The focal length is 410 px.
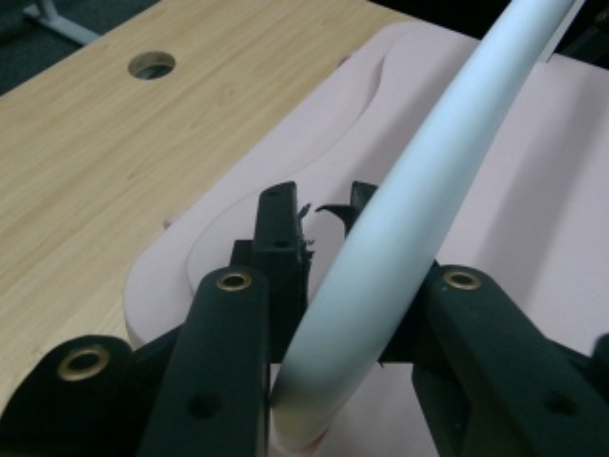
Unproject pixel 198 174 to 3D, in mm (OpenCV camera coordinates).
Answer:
(-91, -46, 352)

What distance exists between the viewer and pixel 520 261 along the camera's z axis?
191 millimetres

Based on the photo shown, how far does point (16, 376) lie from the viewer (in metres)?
0.254

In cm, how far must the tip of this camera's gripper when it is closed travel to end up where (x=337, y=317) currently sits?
4.0

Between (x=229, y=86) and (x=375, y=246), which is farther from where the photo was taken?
(x=229, y=86)

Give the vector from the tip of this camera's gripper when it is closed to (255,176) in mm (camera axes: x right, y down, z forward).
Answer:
(-25, -20, 85)

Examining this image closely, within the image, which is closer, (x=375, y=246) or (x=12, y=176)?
(x=375, y=246)

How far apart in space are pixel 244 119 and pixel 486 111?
1.083ft

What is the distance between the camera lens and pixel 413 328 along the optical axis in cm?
8.6

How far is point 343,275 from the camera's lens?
7.5 centimetres

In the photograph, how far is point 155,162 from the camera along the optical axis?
1.174ft

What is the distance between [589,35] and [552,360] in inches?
13.77

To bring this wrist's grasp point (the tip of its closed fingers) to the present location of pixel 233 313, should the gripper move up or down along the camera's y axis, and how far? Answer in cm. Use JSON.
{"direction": "down", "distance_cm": 1.9}

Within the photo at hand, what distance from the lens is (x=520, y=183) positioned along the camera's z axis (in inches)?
8.32

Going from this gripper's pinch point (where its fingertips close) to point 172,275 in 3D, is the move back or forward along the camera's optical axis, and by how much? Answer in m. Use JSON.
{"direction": "forward", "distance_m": 0.054}

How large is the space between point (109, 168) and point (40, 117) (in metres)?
0.104

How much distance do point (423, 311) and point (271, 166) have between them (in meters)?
0.130

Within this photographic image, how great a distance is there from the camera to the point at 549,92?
0.239 metres

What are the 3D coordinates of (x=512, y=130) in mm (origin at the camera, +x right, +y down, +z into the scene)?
(114, -54, 227)

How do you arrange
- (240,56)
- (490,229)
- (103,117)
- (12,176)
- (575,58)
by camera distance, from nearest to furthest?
(490,229)
(575,58)
(12,176)
(103,117)
(240,56)

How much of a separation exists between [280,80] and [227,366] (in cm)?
40.7

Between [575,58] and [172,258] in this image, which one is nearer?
[172,258]

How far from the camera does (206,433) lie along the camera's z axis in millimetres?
47

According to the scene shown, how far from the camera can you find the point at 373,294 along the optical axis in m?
0.073

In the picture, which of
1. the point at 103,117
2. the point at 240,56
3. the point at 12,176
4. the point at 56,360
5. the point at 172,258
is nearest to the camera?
the point at 56,360

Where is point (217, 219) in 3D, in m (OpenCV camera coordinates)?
(-0.037, -0.004, 0.176)

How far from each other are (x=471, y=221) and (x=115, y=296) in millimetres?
235
